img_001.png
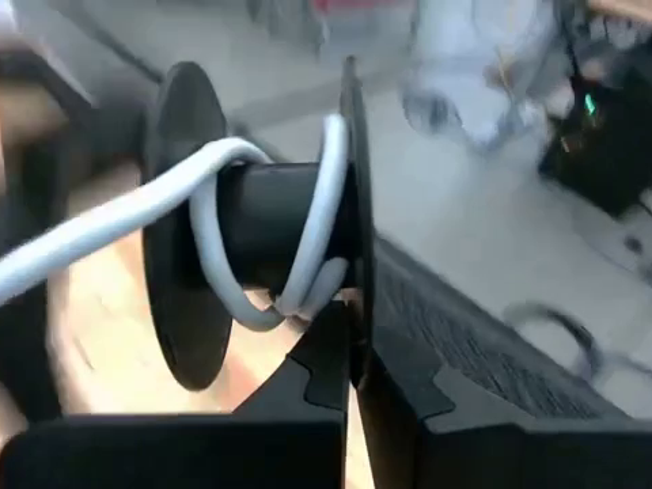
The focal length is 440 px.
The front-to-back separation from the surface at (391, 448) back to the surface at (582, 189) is 201 cm.
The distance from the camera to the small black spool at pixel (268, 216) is 10 cm.
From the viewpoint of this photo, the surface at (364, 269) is 8 cm away.
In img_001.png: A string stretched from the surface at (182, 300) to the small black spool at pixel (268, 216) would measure 3 cm.
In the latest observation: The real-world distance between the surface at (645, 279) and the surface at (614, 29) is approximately 106 cm.
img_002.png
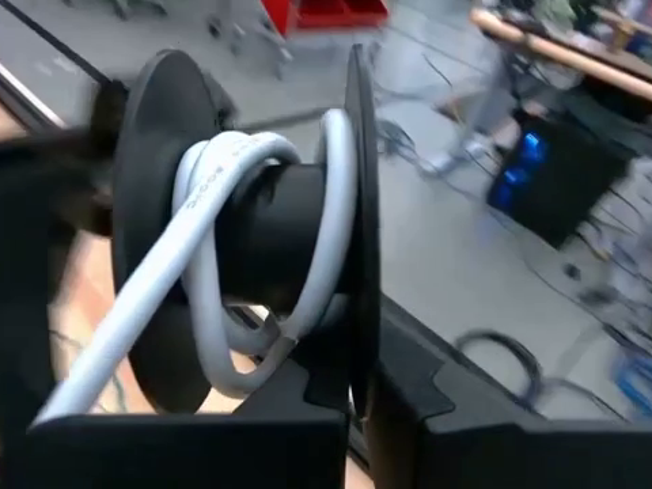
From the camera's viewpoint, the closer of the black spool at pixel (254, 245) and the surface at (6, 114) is the black spool at pixel (254, 245).
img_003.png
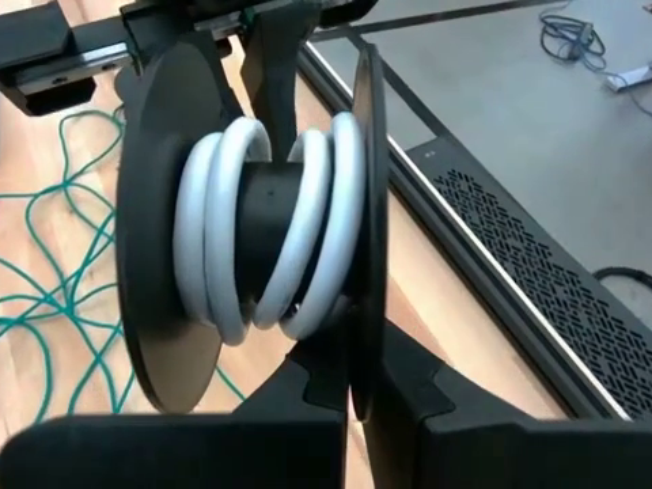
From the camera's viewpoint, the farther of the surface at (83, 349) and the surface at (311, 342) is the surface at (83, 349).
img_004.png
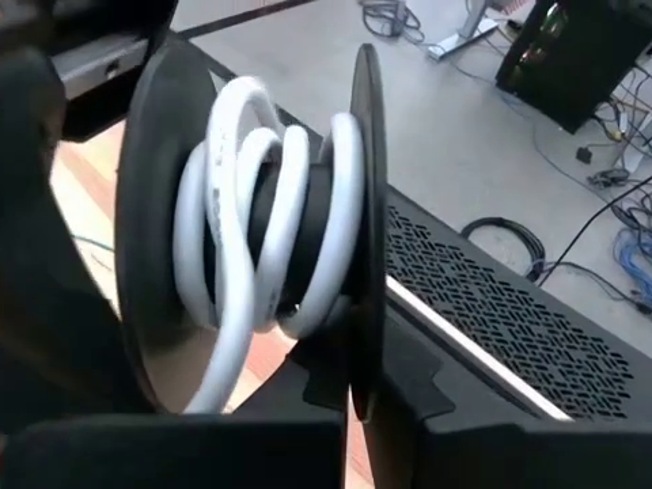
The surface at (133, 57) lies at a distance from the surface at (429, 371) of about 12 cm.
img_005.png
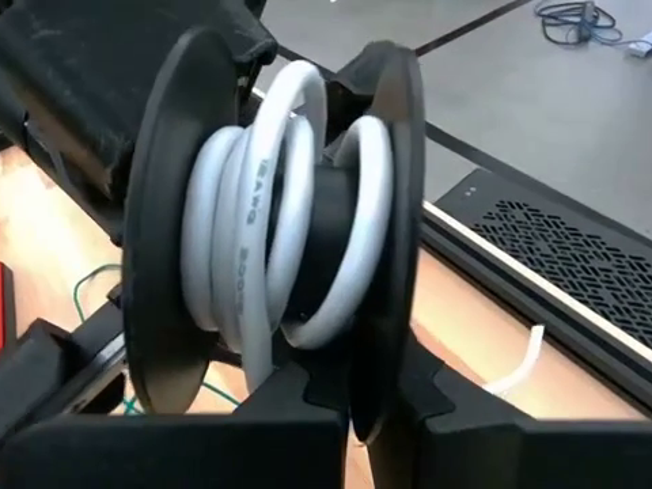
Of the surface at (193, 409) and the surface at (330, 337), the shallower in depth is the surface at (330, 337).
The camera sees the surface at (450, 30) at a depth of 223 cm.
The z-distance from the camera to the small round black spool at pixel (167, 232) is 7 cm.
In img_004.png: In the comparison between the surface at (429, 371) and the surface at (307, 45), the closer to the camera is the surface at (429, 371).
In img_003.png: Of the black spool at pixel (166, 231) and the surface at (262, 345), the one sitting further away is the surface at (262, 345).
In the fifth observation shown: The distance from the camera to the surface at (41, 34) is 8 cm.
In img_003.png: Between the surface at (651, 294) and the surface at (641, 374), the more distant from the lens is the surface at (651, 294).
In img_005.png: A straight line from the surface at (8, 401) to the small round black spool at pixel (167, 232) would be 7 cm long.
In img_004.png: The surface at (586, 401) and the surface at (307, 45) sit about 187 cm from each other.
